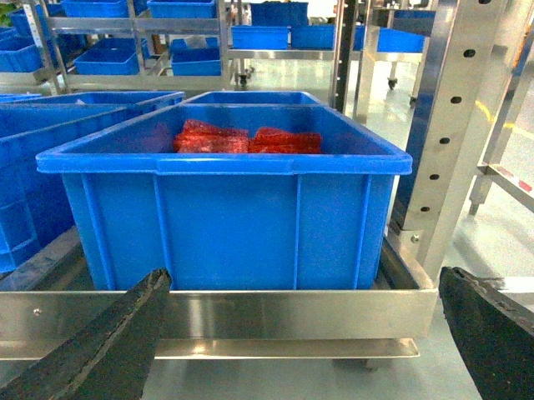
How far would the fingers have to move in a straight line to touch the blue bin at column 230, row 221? 23 cm
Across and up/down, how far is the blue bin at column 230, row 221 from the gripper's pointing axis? 5 cm left; 11 cm down
